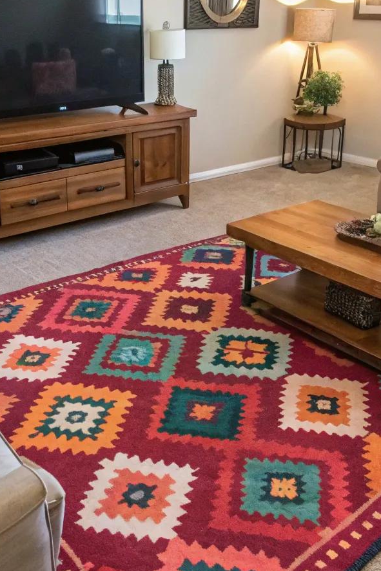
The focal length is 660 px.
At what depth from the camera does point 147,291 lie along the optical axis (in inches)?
136

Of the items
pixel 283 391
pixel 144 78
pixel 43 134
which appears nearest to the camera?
pixel 283 391

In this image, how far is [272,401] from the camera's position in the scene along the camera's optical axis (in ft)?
8.45

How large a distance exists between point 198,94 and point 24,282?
2.44 m

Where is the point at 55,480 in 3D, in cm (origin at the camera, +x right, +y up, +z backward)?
(-31, -45, -154)

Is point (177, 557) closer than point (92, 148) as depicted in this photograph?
Yes

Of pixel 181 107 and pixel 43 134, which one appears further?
pixel 181 107

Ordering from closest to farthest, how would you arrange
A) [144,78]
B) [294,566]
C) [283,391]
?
[294,566] → [283,391] → [144,78]

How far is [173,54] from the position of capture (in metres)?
4.43

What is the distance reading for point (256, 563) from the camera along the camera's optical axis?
1.87m

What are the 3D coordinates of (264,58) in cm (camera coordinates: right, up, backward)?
(64, 198, -558)

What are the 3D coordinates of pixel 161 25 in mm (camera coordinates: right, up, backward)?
(-216, 1940, -4770)

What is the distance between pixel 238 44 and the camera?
533cm

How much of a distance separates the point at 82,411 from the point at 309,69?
440cm

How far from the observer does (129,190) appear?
14.4ft

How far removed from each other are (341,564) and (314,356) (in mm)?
1120

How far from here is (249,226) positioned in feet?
10.1

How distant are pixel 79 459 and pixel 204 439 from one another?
17.3 inches

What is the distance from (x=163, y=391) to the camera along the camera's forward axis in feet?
8.62

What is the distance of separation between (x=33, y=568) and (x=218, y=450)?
99 cm

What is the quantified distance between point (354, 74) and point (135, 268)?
3257 millimetres

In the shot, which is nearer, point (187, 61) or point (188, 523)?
point (188, 523)

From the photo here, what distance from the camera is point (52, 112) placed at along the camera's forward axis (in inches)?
160
